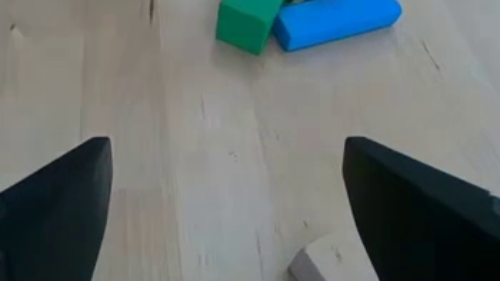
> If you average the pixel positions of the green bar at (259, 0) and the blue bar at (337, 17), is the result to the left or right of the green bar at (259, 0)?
right
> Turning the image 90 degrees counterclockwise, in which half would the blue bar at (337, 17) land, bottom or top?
top
